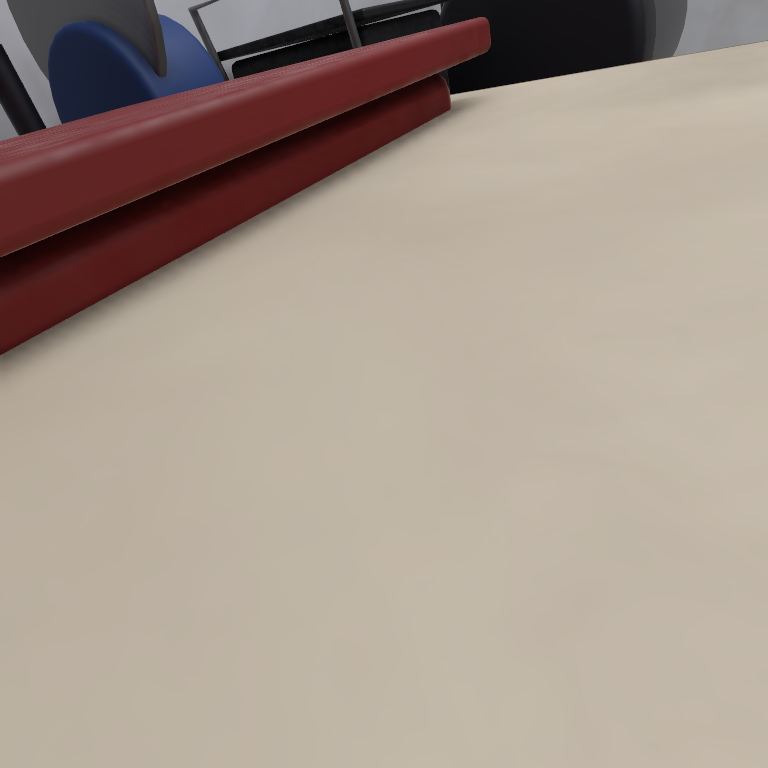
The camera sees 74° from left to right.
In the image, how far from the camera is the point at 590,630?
98 mm

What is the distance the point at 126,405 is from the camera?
211 mm

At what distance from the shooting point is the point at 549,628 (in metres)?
0.100

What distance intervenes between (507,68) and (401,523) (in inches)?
93.92

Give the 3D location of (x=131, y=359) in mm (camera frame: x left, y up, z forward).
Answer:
(122, 12, 247)

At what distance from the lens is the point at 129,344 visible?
262mm

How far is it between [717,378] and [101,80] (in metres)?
1.470

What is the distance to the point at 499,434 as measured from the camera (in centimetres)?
14.8

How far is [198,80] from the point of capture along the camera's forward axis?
1227 mm

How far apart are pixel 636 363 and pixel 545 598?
0.089 m

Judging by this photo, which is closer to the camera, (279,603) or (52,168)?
(279,603)

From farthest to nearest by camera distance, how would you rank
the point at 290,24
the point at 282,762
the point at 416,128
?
the point at 290,24
the point at 416,128
the point at 282,762

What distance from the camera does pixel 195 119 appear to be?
33.2cm

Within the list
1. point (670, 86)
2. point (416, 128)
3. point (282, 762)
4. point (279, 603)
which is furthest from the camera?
point (416, 128)

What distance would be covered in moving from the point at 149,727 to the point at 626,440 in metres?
0.128

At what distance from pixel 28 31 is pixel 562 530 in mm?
1750

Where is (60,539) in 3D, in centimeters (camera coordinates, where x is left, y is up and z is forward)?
(9.6, -4.6, 15.2)

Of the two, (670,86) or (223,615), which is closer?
(223,615)

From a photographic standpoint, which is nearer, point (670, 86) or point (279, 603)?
point (279, 603)

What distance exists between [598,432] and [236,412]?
123 millimetres

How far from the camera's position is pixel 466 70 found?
7.039 feet

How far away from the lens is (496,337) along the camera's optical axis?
0.629ft

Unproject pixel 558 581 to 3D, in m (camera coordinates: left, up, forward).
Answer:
(-0.037, -0.042, 0.108)
